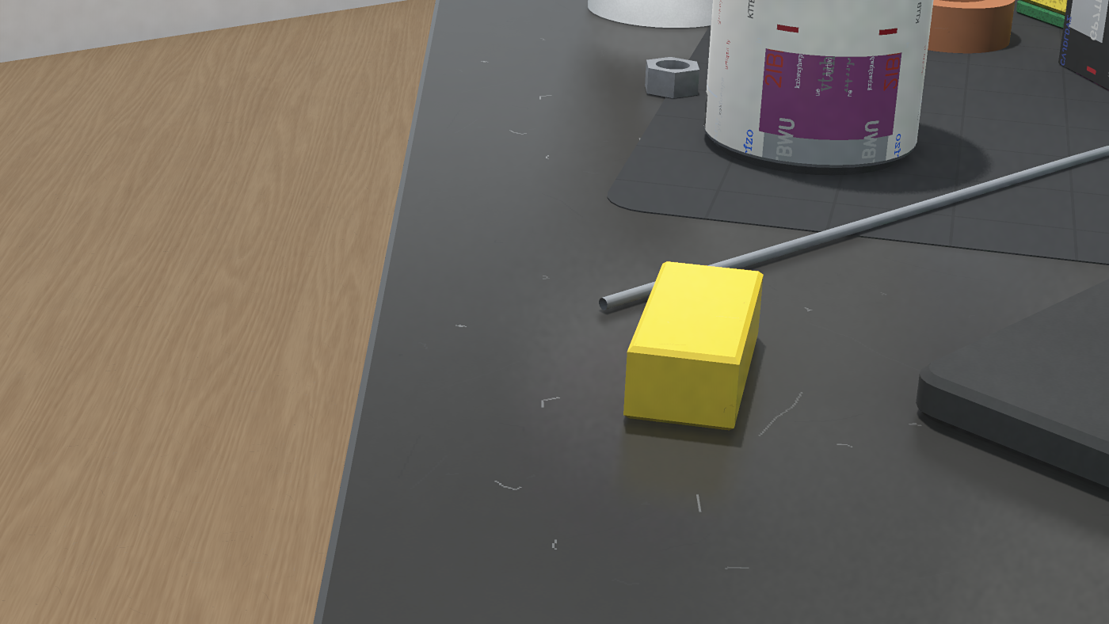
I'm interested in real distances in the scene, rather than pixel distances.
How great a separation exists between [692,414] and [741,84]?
0.207 m

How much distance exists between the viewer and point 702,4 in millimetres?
822

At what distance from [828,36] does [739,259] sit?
0.335 ft

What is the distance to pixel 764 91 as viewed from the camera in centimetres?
64.0

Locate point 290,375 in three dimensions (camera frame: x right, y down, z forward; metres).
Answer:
(-0.335, 0.081, 2.454)

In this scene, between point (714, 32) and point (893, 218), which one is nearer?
point (893, 218)

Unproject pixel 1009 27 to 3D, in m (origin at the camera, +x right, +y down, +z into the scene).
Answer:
(0.191, -0.120, 0.812)

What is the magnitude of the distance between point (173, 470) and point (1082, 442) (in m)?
1.852

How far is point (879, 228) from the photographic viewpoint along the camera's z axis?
23.76 inches

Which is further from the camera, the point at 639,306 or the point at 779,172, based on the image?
the point at 779,172

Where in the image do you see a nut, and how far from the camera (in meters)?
(672, 78), 0.722 meters

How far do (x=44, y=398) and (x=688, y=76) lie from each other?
5.854 ft

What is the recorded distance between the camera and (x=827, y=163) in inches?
25.33

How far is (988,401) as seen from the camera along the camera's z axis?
1.519ft

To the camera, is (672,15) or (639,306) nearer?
(639,306)

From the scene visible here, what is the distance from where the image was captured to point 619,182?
2.080ft

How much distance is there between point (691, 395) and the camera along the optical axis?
0.466 meters

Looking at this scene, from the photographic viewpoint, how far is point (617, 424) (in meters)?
0.470
